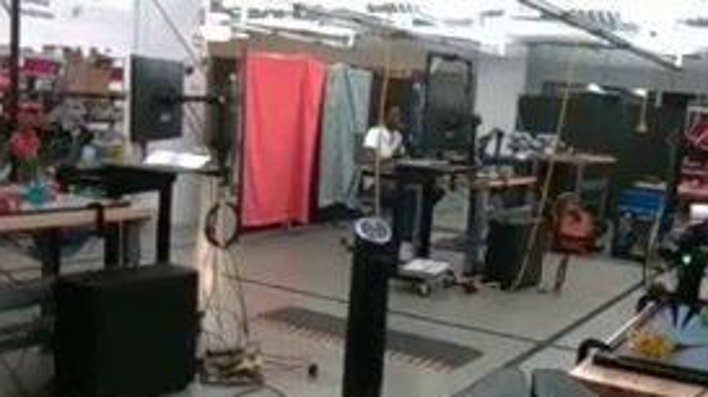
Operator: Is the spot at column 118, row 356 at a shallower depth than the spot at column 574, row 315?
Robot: Yes.
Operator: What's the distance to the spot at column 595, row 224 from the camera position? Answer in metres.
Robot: 6.00
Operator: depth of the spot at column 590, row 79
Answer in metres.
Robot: 5.87
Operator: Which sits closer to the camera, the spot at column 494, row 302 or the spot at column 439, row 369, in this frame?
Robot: spot at column 439, row 369
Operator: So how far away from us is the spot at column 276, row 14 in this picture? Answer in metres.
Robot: 6.12
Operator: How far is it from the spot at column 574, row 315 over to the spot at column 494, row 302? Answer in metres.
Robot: 0.57
